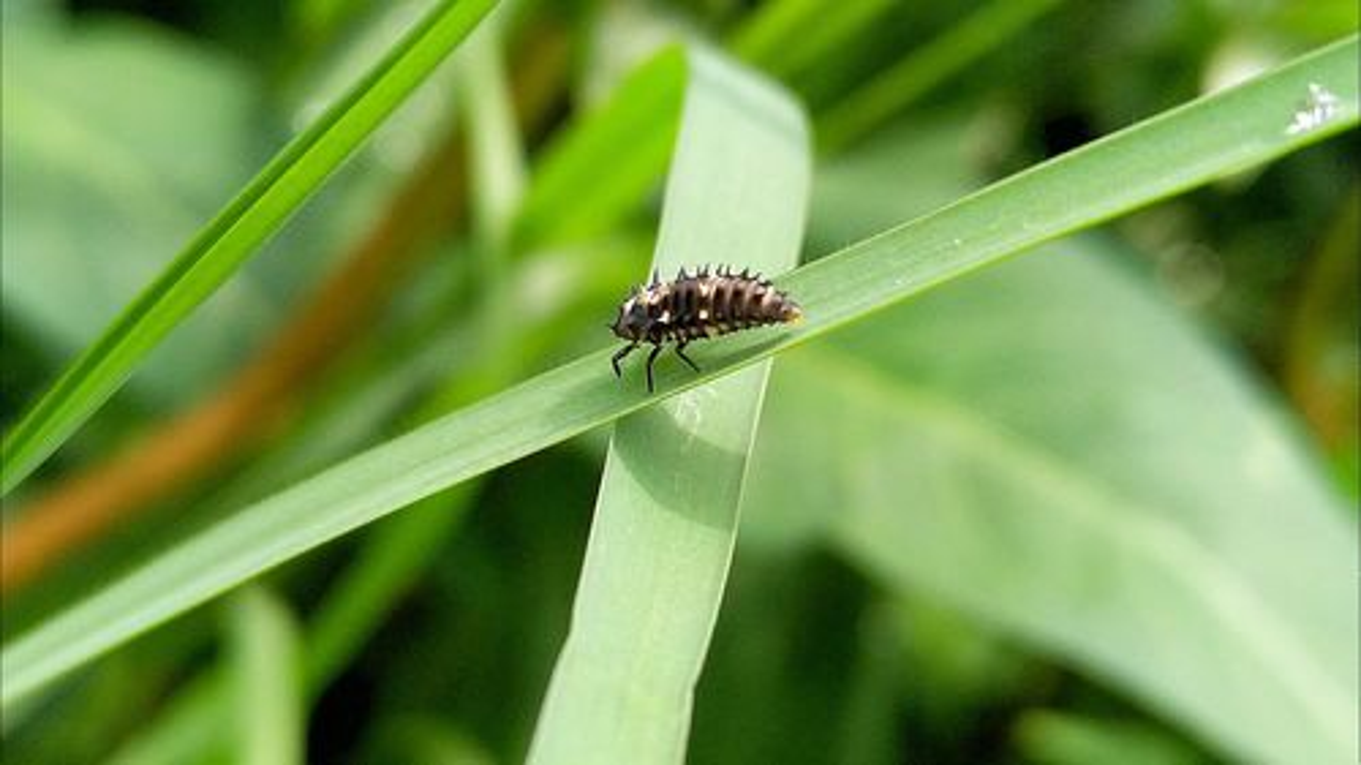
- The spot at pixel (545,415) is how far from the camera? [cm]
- 10.6 centimetres.
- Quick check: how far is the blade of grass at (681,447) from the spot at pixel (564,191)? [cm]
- 4.9 centimetres.
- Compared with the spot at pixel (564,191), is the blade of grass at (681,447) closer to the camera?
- Yep.
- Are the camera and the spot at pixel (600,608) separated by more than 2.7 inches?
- Yep.
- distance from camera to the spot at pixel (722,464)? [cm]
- 10.6 centimetres.
